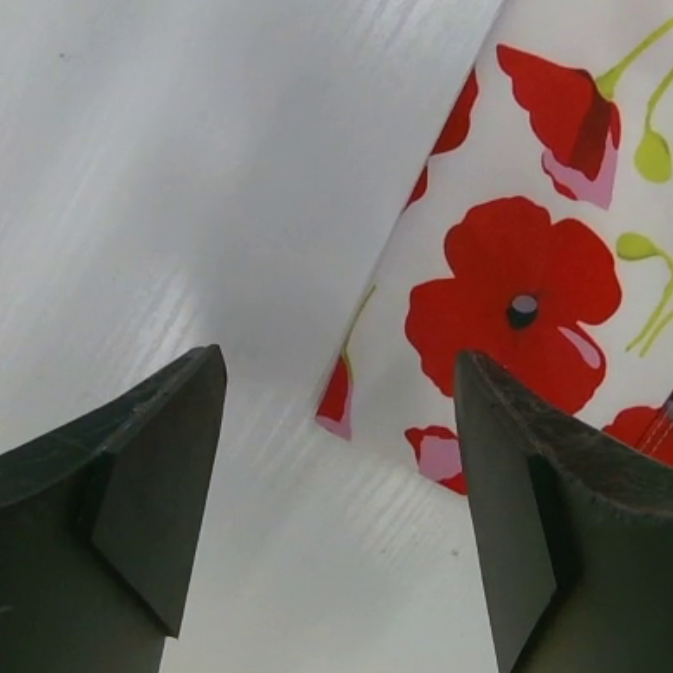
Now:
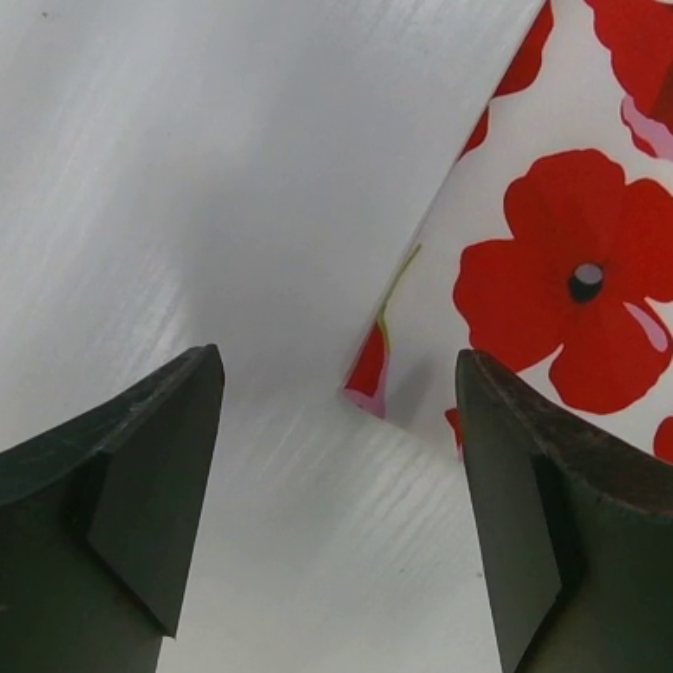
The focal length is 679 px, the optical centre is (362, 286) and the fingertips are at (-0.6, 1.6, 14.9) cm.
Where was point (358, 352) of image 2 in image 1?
[327, 380]
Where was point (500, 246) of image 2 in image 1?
[444, 284]
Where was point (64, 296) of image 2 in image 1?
[79, 301]
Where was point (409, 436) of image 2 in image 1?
[372, 455]
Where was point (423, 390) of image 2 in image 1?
[383, 414]
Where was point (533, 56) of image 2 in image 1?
[462, 119]
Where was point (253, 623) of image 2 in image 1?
[237, 621]
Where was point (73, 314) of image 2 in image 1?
[86, 317]
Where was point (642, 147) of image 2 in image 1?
[563, 192]
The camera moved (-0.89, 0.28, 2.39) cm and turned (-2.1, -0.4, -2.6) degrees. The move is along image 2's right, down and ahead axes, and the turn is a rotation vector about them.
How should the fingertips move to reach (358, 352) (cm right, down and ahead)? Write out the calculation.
In image 1: (327, 380)
Lens distortion: small
Corrected for the turn = (327, 380) rotated by (2.1, 0.4, 2.6) degrees = (328, 353)
Shift in x = 328 - 358 = -30 px
Pixels from centre = 328 - 362 = -34 px
Depth = (focal length * move right - pixels from centre * move ahead) / shift = (679 * (-0.89) - (-34) * 2.39) / (-30) = (-604.31 - (-81.26)) / (-30) = -523.05 / (-30) = 17.4 cm
Right of the camera = (x - centre x) * depth / focal length = (358 - 362) * 17.4 / 679 = -0.1 cm
Down from the camera = (y - centre y) * depth / focal length = (352 - 286) * 17.4 / 679 = 1.7 cm
Offset = (right, down, depth) - fingertips = (-0.1, 1.7, 17.4) - (-0.6, 1.6, 14.9) = (0.5, 0.1, 2.5) cm
Between the fingers? no
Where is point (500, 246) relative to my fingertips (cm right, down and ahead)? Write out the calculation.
In image 1: (444, 284)
Lens distortion: small
Corrected for the turn = (444, 284) rotated by (2.1, 0.4, 2.6) degrees = (449, 263)
Shift in x = 449 - 500 = -51 px
Pixels from centre = 449 - 362 = 87 px
Depth = (focal length * move right - pixels from centre * move ahead) / shift = (679 * (-0.89) - 87 * 2.39) / (-51) = (-604.31 - 207.93) / (-51) = -812.24 / (-51) = 15.9 cm
Right of the camera = (x - centre x) * depth / focal length = (500 - 362) * 15.9 / 679 = 3.2 cm
Down from the camera = (y - centre y) * depth / focal length = (246 - 286) * 15.9 / 679 = -0.9 cm
Offset = (right, down, depth) - fingertips = (3.2, -0.9, 15.9) - (-0.6, 1.6, 14.9) = (3.8, -2.5, 1.0) cm
Between the fingers? no
